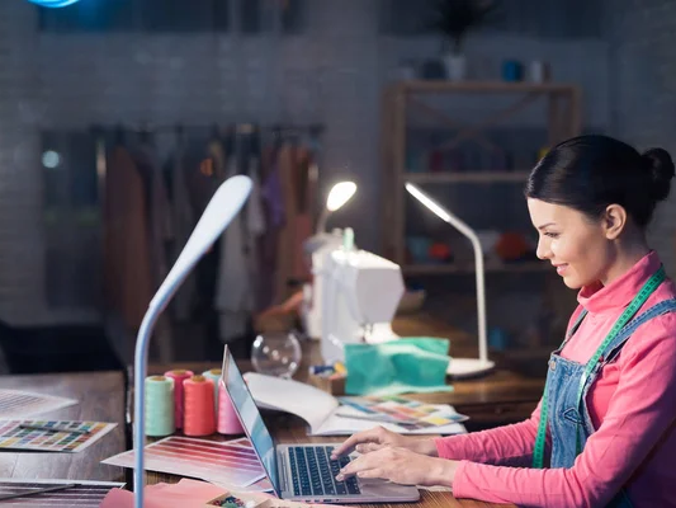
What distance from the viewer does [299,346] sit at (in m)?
2.84

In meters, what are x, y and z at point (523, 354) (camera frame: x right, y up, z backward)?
(0.99, -0.54, -5.12)

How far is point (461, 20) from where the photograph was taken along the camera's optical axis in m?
5.03

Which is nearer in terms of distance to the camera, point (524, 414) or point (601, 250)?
point (601, 250)

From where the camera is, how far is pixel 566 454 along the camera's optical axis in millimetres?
1702

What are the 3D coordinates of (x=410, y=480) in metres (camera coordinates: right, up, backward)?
(0.12, -0.37, -1.55)

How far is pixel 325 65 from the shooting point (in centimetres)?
527

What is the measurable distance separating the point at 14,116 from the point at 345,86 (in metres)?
1.75

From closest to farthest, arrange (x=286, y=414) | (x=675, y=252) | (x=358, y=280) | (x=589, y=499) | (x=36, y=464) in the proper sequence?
1. (x=589, y=499)
2. (x=36, y=464)
3. (x=286, y=414)
4. (x=358, y=280)
5. (x=675, y=252)

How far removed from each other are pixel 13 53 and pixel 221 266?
153 cm

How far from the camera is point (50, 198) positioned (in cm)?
507

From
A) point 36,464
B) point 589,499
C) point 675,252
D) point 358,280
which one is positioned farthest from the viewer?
point 675,252

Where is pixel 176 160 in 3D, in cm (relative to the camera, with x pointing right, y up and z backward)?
(-84, 48, -498)

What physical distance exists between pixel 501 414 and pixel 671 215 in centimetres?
305

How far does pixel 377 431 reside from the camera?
1764 millimetres

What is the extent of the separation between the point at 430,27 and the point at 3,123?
2.30 m

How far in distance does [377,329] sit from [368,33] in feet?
9.36

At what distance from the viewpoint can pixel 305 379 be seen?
256 cm

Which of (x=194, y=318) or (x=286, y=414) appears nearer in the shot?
(x=286, y=414)

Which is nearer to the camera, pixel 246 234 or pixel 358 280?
pixel 358 280

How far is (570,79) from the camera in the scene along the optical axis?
5.46 m

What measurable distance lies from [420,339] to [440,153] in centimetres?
259

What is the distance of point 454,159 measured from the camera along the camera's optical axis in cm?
504
